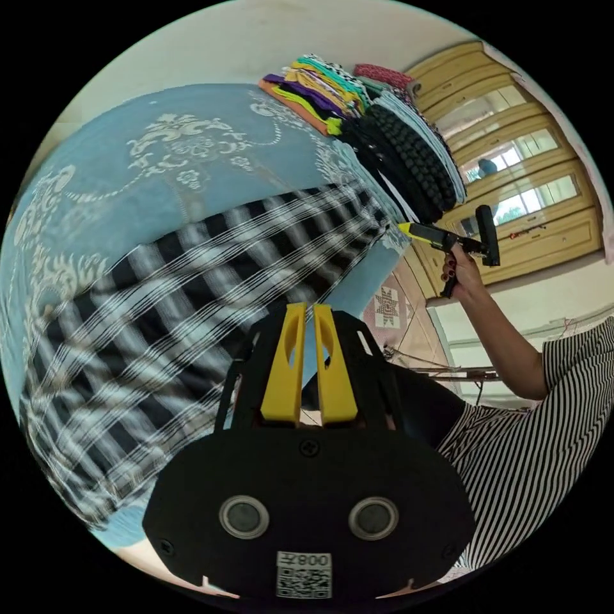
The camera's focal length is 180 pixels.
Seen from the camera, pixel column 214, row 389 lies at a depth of 0.19 m.
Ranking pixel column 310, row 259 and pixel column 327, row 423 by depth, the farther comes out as pixel column 310, row 259.
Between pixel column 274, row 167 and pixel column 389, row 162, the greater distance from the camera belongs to pixel column 389, row 162.
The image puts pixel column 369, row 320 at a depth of 1.26 m.
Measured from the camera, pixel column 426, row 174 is 0.36 m away.
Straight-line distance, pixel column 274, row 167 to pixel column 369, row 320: 1.13 m.
